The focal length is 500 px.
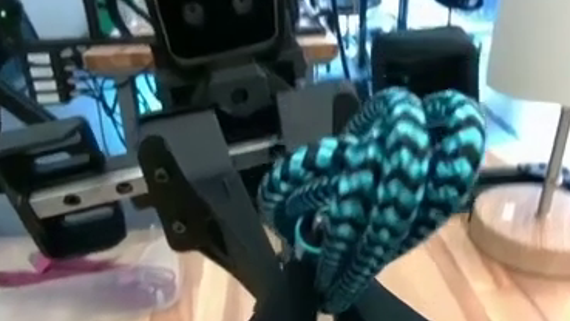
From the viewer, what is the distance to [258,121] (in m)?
0.204

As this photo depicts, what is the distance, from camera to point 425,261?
1.702ft

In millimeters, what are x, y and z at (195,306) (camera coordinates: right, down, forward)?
(-85, 139, 468)

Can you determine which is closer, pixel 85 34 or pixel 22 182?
pixel 22 182

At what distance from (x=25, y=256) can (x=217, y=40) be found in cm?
44.0

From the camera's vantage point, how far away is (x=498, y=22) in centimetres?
46.9

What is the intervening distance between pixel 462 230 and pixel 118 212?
455 mm

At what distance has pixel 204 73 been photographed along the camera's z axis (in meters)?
0.201

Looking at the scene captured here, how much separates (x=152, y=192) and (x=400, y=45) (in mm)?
108

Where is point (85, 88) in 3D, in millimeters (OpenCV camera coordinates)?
(-676, -241, 1728)

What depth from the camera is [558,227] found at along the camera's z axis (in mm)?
511

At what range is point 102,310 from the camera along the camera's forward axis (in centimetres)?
46.3

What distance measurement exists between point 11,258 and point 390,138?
0.556 metres

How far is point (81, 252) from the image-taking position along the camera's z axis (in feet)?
0.671

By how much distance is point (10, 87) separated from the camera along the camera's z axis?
547mm

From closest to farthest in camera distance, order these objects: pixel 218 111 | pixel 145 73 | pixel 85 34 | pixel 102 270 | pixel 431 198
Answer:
pixel 431 198
pixel 218 111
pixel 102 270
pixel 145 73
pixel 85 34

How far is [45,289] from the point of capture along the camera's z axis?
1.444 ft

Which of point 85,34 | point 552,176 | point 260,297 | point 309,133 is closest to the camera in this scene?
point 260,297

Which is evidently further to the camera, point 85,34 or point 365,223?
point 85,34

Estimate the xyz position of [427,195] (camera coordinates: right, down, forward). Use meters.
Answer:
(0.020, 0.005, 0.071)

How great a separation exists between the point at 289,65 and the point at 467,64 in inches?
2.77

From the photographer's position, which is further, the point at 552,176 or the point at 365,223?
the point at 552,176
